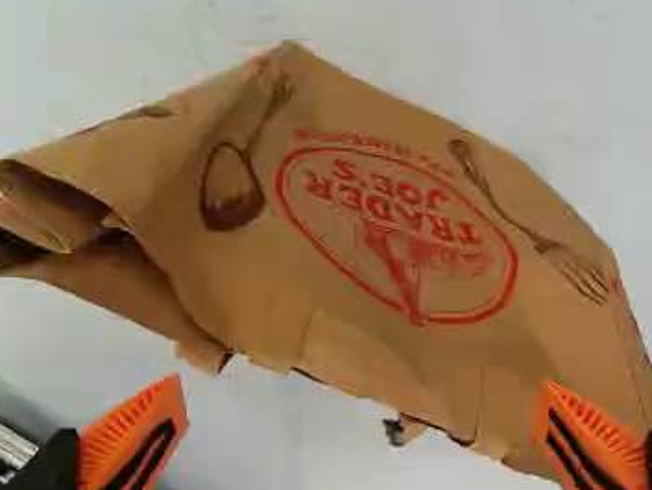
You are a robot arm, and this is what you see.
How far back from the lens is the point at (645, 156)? The depth is 44 centimetres.
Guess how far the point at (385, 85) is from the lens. Looks like 44 centimetres.
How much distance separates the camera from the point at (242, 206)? I'd say 24 centimetres.
